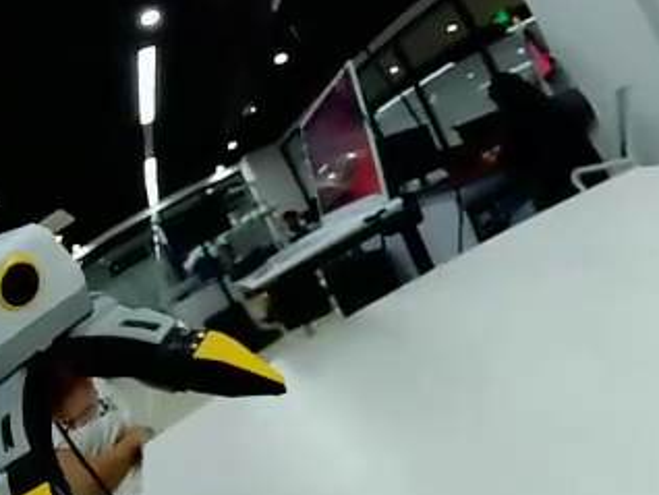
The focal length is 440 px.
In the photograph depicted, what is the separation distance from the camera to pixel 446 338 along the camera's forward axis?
398mm

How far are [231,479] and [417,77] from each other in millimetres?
4299

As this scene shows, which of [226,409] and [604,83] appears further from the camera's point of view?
[604,83]

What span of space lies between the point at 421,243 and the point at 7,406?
73.0 cm

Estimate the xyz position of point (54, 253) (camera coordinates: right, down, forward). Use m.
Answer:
(-0.145, -0.007, 0.202)

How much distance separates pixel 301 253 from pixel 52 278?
45.2 cm

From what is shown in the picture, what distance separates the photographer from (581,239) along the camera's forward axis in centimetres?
52.8

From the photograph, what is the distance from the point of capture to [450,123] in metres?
3.93

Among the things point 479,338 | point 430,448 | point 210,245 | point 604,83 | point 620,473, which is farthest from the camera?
point 210,245

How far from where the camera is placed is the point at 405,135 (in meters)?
2.82

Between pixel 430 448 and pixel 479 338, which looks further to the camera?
pixel 479 338

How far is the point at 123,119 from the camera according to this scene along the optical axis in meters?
3.53

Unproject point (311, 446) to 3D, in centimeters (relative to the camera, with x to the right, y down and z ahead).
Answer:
(-1.5, 14.9, 30.6)

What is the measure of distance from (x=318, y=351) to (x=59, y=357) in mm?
358

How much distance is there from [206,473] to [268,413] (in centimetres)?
9.2

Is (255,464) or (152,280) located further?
(152,280)

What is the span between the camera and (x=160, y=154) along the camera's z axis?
14.953ft

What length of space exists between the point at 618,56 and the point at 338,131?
1931 millimetres

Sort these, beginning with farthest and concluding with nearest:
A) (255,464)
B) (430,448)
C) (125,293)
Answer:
(125,293) > (255,464) > (430,448)

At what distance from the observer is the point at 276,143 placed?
5343 mm

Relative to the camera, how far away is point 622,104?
5.934ft

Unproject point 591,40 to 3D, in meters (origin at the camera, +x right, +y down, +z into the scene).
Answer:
(1.307, -1.221, 1.857)

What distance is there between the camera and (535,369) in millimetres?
274
